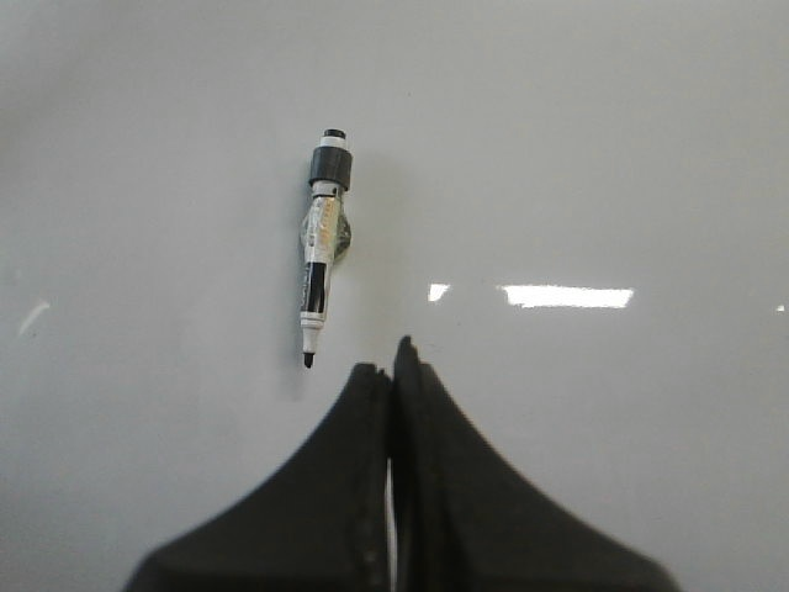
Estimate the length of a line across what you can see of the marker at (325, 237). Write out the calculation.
Physical size ≈ 11.3 cm
Endpoints: (324, 322), (327, 130)
Size in pixels = √((327 - 324)² + (322 - 130)²) = 192 px
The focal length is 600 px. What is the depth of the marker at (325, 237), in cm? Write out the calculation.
Depth = focal length × physical size / size in pixels = 600 × 11.3 / 192 = 35.3 cm
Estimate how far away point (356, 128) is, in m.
0.382
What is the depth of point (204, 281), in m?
0.365
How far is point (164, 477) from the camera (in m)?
0.348
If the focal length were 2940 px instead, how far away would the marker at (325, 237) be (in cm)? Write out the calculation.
Depth = focal length × physical size / size in pixels = 2940 × 11.3 / 192 = 173.0 cm
